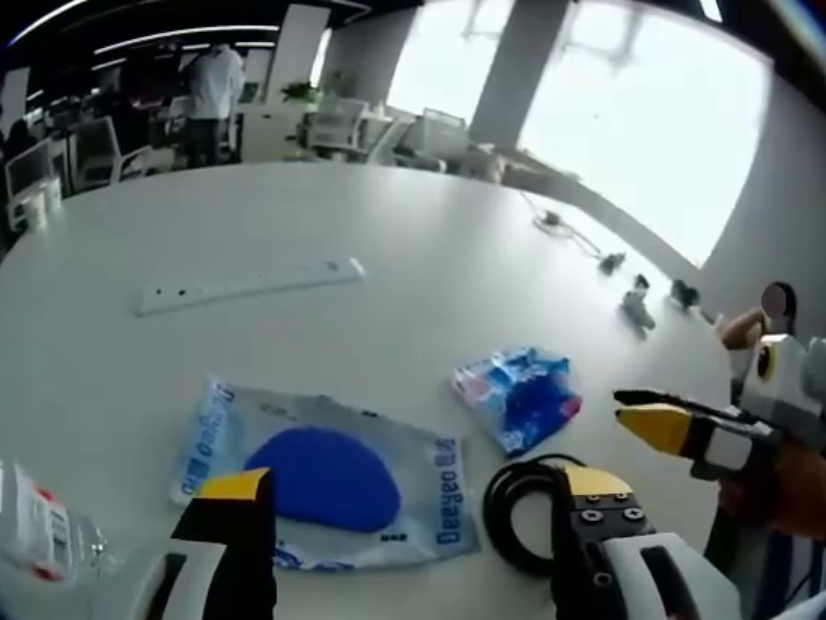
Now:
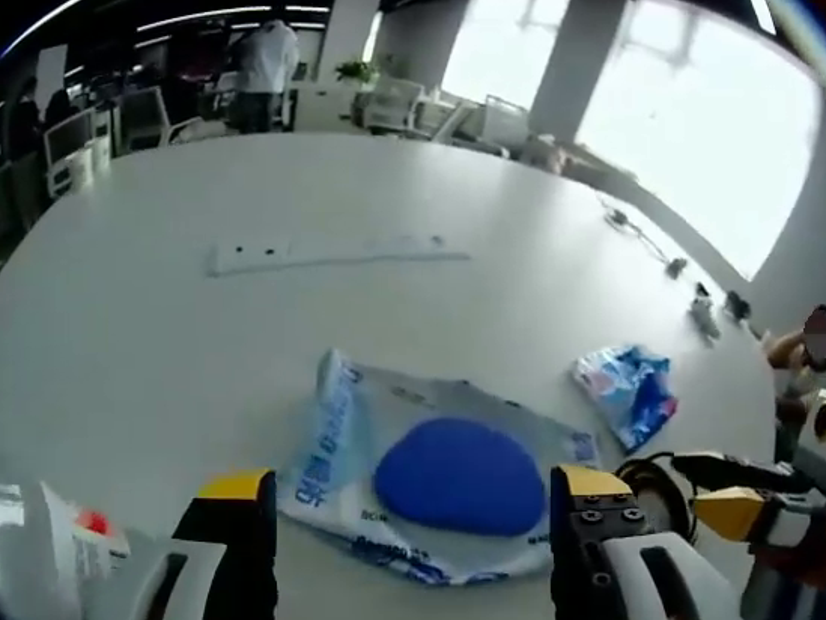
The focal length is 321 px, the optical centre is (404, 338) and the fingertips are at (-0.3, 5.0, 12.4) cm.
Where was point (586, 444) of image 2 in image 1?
[448, 450]
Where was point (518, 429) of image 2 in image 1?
[374, 436]
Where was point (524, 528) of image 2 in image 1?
[378, 526]
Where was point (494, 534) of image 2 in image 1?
[348, 530]
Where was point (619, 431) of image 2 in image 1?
[499, 435]
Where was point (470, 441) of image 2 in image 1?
[323, 447]
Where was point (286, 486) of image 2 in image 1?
[174, 482]
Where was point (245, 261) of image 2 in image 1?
[163, 301]
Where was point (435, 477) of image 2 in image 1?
[289, 477]
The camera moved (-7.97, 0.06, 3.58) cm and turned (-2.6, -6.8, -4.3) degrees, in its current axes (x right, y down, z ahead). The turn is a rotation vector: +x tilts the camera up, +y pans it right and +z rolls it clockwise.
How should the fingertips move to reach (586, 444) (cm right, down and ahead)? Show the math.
Same point in image 1: (448, 450)
Lens distortion: too large to triangulate
Estimated depth ~ 20.8 cm
Right of the camera ~ 14.0 cm
Down from the camera ~ 8.1 cm
From the fingertips = (right, down, depth) - fingertips = (14.0, 8.1, 20.8) - (-0.3, 5.0, 12.4) = (14.3, 3.1, 8.4) cm
Between the fingers? no
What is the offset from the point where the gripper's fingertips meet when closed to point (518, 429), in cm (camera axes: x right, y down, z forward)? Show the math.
Same point in image 1: (374, 436)
Lens distortion: too large to triangulate
Estimated depth ~ 20.8 cm
Right of the camera ~ 8.0 cm
Down from the camera ~ 6.3 cm
From the fingertips = (right, down, depth) - fingertips = (8.0, 6.3, 20.8) - (-0.3, 5.0, 12.4) = (8.3, 1.3, 8.4) cm
Between the fingers? no
